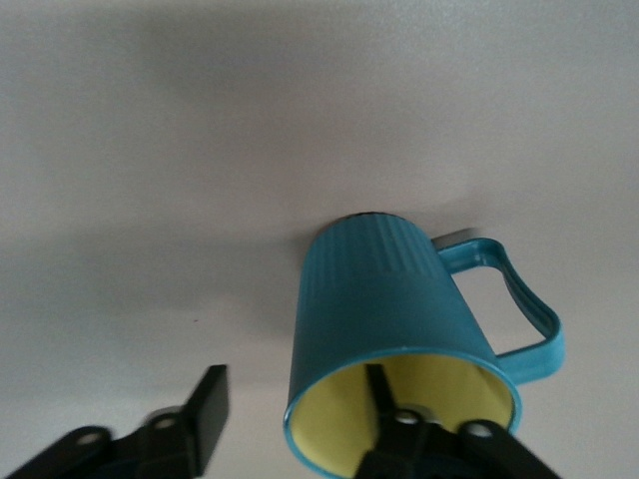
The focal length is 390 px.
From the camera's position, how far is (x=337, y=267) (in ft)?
0.53

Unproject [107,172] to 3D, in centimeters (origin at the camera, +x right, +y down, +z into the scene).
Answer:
(-10.4, -3.3, 18.6)

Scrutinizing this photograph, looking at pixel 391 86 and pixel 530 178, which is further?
pixel 530 178

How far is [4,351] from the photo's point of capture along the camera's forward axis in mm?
247

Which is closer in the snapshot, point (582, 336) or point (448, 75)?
point (448, 75)

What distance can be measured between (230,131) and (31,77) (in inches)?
3.38

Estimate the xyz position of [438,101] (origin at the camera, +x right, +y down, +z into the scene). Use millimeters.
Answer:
(51, -62, 169)

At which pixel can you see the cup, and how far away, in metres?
(388,309), 0.131 metres

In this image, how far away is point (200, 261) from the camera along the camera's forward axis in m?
0.21

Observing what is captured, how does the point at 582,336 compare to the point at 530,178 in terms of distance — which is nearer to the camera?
the point at 530,178

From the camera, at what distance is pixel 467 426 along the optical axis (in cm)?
10.7

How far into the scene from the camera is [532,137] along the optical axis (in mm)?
177

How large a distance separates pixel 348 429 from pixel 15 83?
0.21 m

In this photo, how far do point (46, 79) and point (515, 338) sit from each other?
11.20 inches

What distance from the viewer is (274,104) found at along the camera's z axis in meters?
0.17

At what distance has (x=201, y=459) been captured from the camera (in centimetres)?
12.0

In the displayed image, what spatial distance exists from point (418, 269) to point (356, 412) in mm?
70

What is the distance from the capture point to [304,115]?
17.2 centimetres
